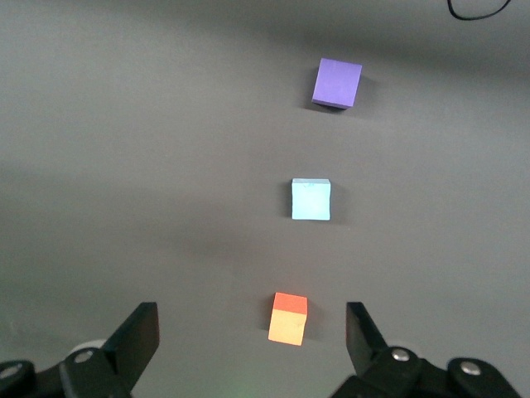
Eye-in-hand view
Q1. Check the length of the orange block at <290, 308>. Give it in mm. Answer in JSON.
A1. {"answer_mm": 84}

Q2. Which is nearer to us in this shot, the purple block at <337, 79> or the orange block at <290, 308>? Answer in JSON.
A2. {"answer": "purple block"}

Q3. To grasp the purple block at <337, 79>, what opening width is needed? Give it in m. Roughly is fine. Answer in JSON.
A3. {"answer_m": 0.06}

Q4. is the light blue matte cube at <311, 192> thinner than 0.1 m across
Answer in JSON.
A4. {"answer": true}

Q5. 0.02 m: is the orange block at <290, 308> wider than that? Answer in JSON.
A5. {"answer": true}

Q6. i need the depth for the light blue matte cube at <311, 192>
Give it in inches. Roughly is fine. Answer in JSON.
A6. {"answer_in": 21}

